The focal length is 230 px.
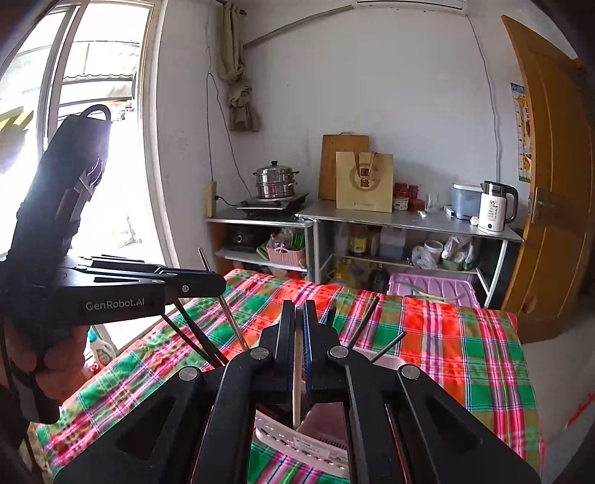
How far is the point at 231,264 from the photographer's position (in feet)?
5.46

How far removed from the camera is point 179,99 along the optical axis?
1026 millimetres

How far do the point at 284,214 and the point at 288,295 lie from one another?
783 millimetres

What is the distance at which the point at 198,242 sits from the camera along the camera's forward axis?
1.41 meters

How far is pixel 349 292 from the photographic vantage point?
534mm

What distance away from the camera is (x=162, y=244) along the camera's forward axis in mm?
1253

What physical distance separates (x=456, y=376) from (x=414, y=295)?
2.970ft

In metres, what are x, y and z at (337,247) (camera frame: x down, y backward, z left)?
(-0.014, -1.486, -0.271)

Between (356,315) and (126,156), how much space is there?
3.35 m

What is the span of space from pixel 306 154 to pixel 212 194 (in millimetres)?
699

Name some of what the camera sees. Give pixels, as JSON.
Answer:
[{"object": "metal stick", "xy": [222, 301]}, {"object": "holder", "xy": [323, 428]}]

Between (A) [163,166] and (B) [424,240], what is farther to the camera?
(B) [424,240]

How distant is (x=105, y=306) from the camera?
71mm

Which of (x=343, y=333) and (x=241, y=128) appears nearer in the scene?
(x=343, y=333)

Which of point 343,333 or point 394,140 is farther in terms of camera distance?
point 394,140

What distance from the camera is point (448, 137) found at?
1.05 metres

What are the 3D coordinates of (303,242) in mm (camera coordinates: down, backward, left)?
(-43, -1277, -44)

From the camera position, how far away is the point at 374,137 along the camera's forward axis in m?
1.27
